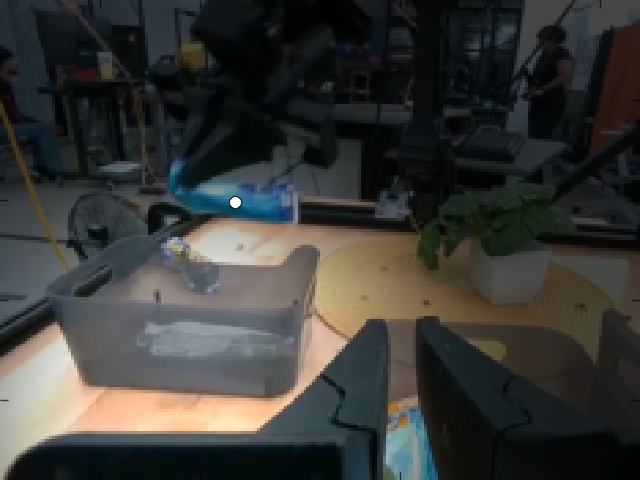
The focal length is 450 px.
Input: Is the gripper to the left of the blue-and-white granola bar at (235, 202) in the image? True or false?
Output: false
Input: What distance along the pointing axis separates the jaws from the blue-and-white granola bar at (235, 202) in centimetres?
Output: 23.4 centimetres
